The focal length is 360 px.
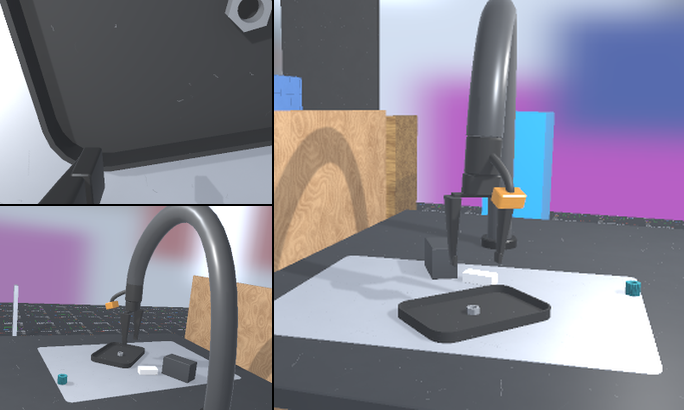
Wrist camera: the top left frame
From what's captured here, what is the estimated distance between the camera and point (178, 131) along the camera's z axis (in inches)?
7.94

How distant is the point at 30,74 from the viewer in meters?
0.180

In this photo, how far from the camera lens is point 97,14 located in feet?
0.586

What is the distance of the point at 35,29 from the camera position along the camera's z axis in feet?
0.605

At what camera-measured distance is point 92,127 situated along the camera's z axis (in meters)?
0.205

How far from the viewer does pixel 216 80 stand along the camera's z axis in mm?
188
